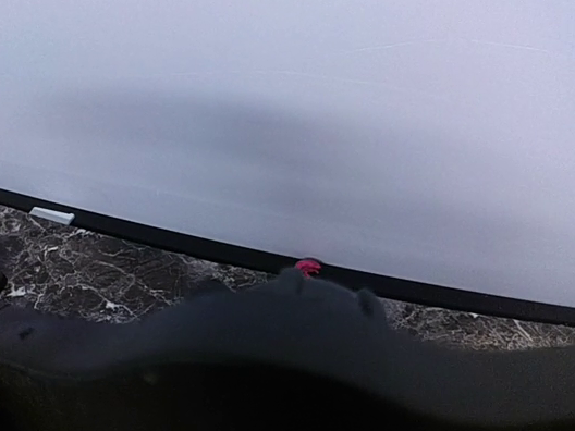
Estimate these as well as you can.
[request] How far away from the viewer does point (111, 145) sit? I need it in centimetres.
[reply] About 29.1 centimetres from the camera.
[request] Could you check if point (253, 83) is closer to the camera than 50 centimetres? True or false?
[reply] True
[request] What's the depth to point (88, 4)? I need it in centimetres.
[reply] About 20.5 centimetres from the camera.
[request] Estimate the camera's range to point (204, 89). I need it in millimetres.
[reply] Its depth is about 242 millimetres.
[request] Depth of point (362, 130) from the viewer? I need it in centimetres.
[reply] Around 24.1 centimetres.
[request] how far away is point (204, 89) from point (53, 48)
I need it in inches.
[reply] The distance is about 5.2 inches.
